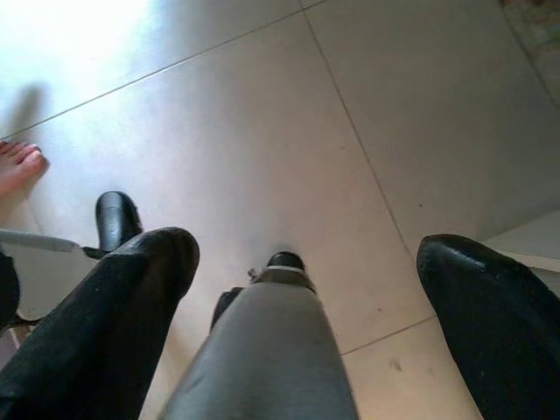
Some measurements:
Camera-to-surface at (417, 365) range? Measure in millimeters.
607 millimeters
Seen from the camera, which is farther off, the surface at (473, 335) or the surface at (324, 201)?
the surface at (324, 201)
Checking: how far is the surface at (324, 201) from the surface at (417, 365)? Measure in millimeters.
325 millimeters
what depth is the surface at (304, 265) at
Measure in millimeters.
589 millimeters
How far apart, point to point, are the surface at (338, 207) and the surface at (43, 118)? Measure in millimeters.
531 millimeters
